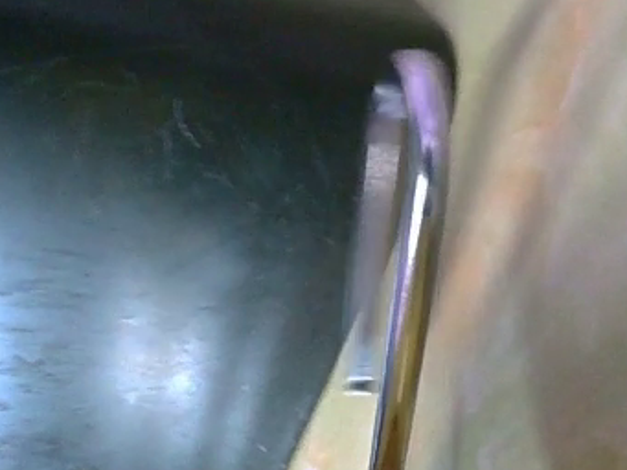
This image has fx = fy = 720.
depth from camera for the surface at (348, 232)
Answer in centimeters. Round it. Leave out the unit.
Answer:
12
depth from camera for the surface at (535, 456)
Answer in centimeters. Round it. Leave out the unit.
Answer:
9
depth from camera for the surface at (159, 4)
Answer in centimeters. Round it. Leave out the unit.
Answer:
9
depth from camera for the surface at (447, 243)
Answer in centimeters. Round it. Leave out the unit.
Answer:
11
depth from camera for the surface at (92, 360)
Answer in centimeters. Round it. Leave out the unit.
Answer:
12
